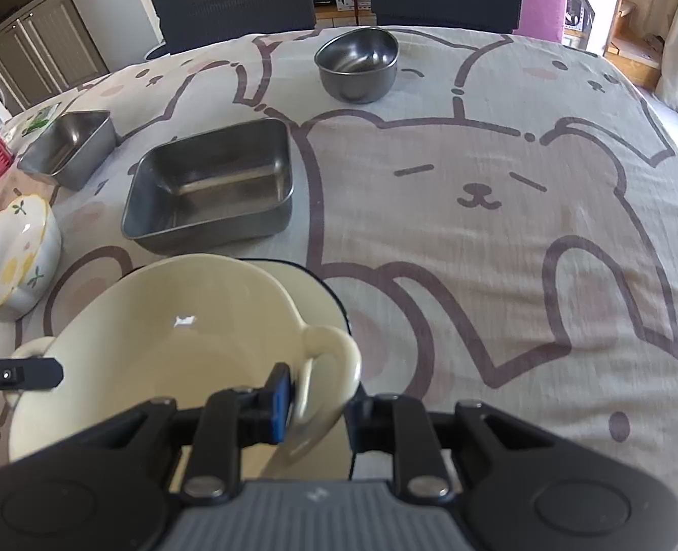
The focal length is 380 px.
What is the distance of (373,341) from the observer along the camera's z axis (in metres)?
0.24

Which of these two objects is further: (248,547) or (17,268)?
(17,268)

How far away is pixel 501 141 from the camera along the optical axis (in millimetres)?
319

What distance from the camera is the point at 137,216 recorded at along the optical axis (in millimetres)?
267

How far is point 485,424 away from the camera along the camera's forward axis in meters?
0.08

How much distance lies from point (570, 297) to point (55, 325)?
42.0 centimetres

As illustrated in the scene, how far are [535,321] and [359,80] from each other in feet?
0.86

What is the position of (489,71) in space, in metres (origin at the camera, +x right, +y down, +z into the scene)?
(0.183, -0.246, 0.382)

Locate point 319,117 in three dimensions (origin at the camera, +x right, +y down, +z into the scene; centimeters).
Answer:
(-1.8, -15.7, 35.4)

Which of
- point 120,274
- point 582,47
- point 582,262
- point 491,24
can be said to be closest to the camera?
point 582,262

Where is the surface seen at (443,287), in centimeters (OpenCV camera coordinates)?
(7.1, 0.8, 25.0)

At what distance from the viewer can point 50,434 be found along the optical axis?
5.69 inches

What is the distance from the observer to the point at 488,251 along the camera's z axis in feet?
0.86

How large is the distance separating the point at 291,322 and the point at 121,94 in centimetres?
51.8

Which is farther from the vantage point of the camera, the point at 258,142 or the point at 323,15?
the point at 323,15

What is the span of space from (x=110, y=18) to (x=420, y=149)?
2.25m

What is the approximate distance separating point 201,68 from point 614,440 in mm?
600

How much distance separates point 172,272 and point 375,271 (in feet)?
0.45

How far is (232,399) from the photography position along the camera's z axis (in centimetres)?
8.7

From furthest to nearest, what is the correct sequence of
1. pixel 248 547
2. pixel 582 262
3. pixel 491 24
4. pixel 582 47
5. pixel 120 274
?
pixel 582 47, pixel 491 24, pixel 120 274, pixel 582 262, pixel 248 547

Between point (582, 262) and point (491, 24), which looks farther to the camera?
point (491, 24)

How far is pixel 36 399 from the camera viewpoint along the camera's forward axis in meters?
0.15

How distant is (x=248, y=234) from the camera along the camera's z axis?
0.883 ft
